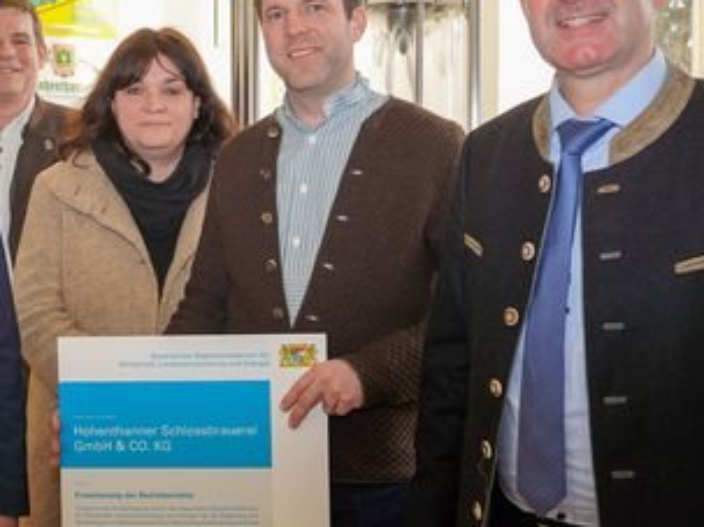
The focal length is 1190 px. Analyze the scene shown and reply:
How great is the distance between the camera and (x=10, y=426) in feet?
6.47

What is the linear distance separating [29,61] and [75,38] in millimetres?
2667

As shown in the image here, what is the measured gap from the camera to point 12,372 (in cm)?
199

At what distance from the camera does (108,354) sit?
180cm

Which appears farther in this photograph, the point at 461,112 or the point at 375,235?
the point at 461,112

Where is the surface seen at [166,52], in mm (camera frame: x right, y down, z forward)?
(-339, -387, 2149)

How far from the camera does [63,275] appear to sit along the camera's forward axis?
7.11 feet

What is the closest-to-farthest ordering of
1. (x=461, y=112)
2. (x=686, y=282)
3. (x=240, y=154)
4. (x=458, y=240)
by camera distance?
1. (x=686, y=282)
2. (x=458, y=240)
3. (x=240, y=154)
4. (x=461, y=112)

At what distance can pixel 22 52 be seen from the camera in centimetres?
304

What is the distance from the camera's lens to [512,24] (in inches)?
287

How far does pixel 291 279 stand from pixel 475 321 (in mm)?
414

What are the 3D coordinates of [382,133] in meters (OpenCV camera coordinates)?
(0.05, -0.21, 1.94)

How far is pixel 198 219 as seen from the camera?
2.19m

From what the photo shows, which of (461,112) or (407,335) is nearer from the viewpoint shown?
(407,335)

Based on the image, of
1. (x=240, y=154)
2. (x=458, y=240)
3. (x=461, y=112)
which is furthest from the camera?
(x=461, y=112)

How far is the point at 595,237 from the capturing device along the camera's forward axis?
1.45 m

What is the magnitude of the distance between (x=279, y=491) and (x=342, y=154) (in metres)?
0.55

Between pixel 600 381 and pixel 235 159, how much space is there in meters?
0.83

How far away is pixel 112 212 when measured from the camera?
2.15 meters

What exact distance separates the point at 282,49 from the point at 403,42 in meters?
0.91

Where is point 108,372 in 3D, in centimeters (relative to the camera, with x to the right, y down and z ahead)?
(-37, 17, 181)

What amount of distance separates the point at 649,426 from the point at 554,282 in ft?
0.69

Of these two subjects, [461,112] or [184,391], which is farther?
[461,112]
